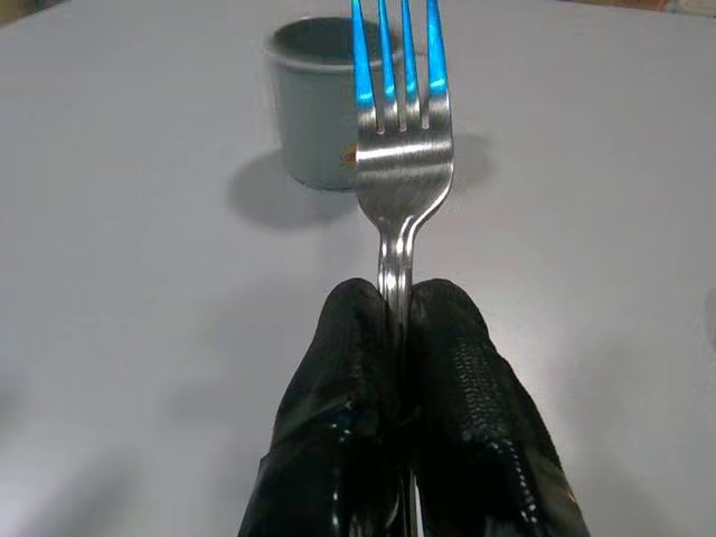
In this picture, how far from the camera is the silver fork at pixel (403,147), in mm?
Roughly 117 mm.
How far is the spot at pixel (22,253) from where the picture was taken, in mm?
It's 251 mm away.
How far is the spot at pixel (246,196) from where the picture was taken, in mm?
It's about 291 mm away.
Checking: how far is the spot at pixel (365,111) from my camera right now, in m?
Roughly 0.120 m from the viewpoint.
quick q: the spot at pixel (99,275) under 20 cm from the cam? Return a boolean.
False
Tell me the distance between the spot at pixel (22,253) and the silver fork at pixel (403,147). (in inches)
Around 9.3 in.
